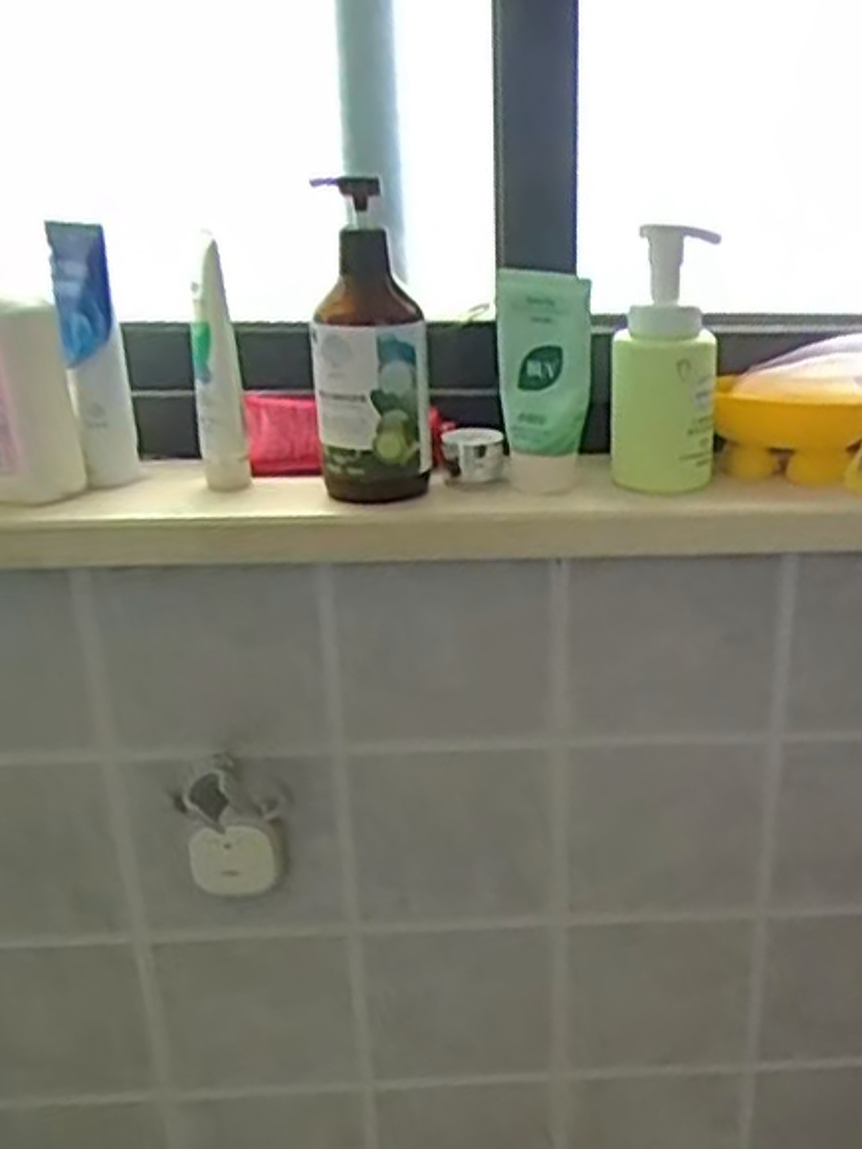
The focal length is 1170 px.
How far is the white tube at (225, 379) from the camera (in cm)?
71.0
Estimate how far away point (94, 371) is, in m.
0.699
